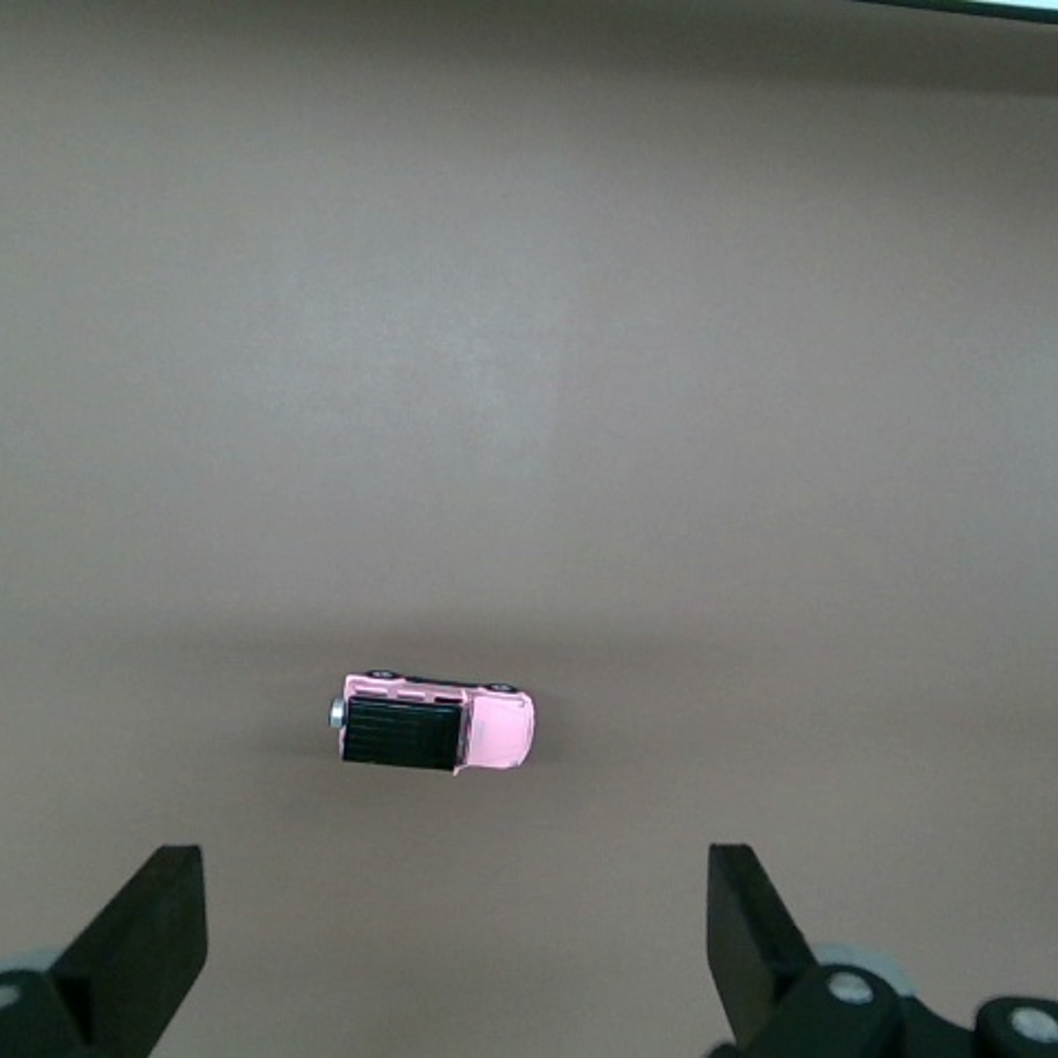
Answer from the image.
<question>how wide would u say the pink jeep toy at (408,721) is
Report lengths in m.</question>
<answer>0.055 meters</answer>
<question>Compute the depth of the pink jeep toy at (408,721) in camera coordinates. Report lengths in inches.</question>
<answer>20.8 inches</answer>
